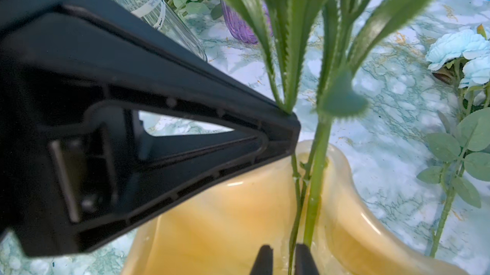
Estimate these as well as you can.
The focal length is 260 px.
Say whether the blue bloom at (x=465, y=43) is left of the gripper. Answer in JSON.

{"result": false}

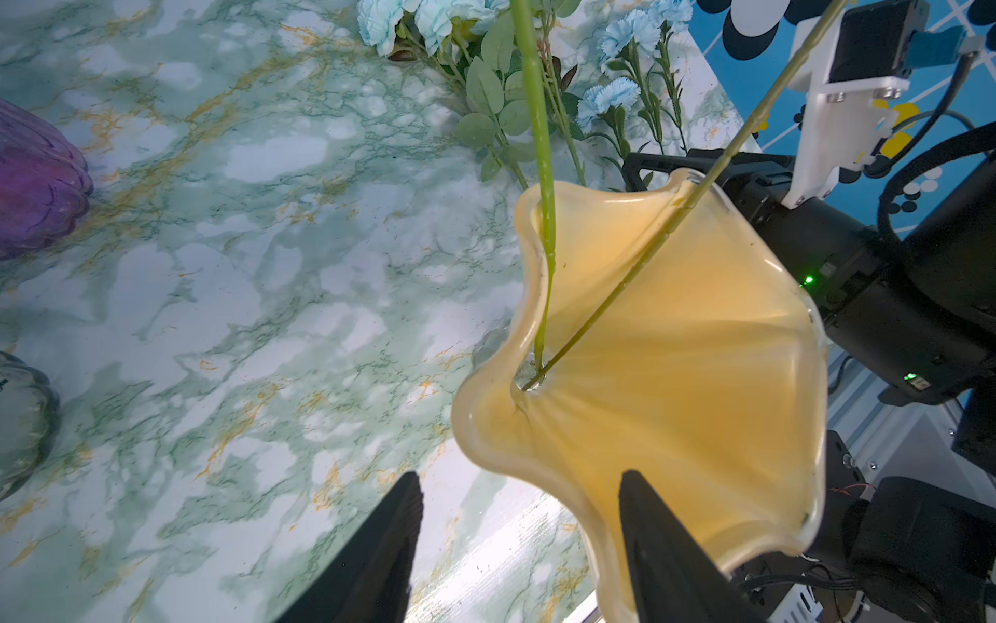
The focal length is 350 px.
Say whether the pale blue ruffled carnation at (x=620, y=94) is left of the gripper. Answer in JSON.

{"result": false}

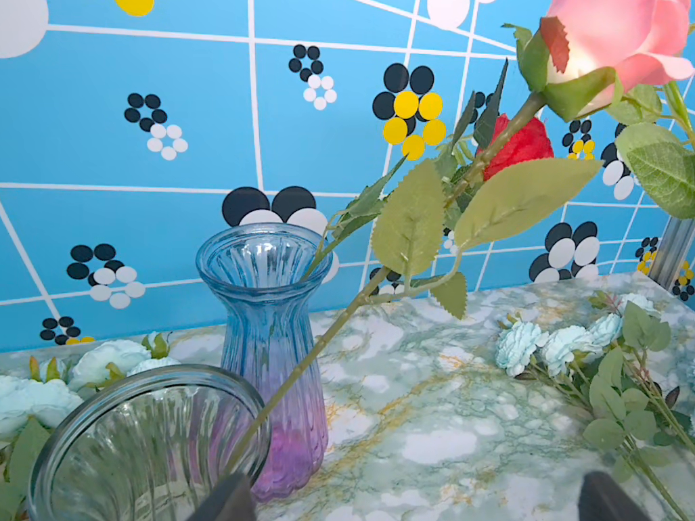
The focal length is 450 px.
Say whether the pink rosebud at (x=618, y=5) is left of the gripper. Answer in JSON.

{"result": false}

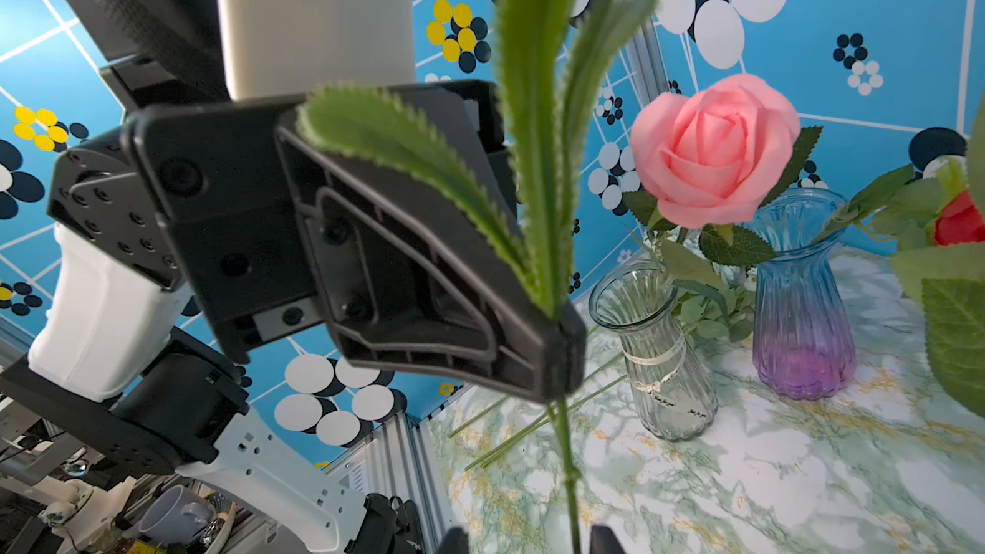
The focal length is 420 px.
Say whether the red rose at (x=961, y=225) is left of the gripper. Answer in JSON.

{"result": false}

